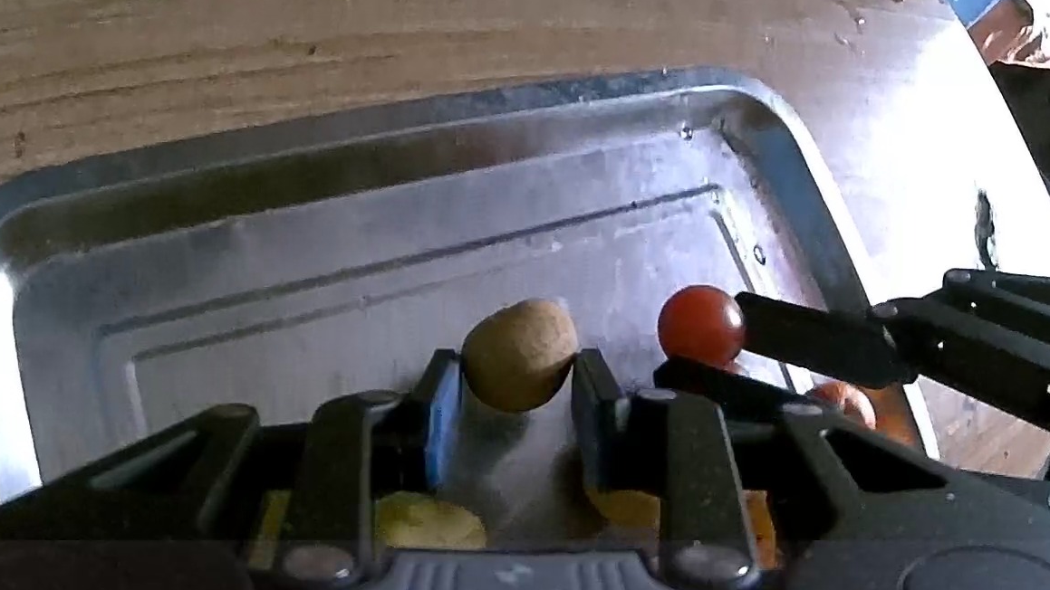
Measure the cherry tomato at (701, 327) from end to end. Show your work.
Real span ≈ 2.0 cm
Opposite edges: (694, 360), (710, 286)
Span in the image = √((710 - 694)² + (360 - 286)²) = 76 px
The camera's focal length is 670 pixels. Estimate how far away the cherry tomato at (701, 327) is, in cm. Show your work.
Distance from the camera = focal length · real span / span in the image = 670 · 2.0 / 76 = 17.6 cm
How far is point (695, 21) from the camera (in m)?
0.28
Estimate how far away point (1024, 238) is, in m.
0.32
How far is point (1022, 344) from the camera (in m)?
0.13
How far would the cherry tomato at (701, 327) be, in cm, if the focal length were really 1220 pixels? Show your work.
Distance from the camera = focal length · real span / span in the image = 1220 · 2.0 / 76 = 32.1 cm
